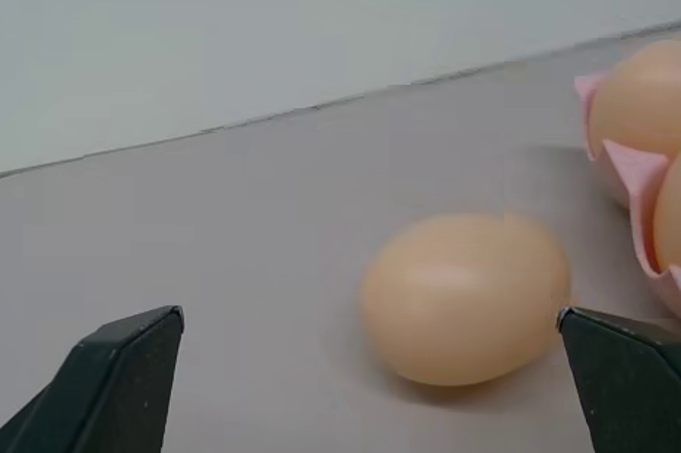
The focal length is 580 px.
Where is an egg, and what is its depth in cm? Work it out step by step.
Position in the image: (462, 300)
Edge pixels: (358, 300), (569, 300)
Size in the image = 569 - 358 = 211 px
Physical size: about 4.3 cm
Depth = focal length * physical size / size in the image = 580 * 4.3 / 211 = 11.8 cm
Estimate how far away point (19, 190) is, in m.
0.20
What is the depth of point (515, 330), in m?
0.11
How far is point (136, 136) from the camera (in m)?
0.22
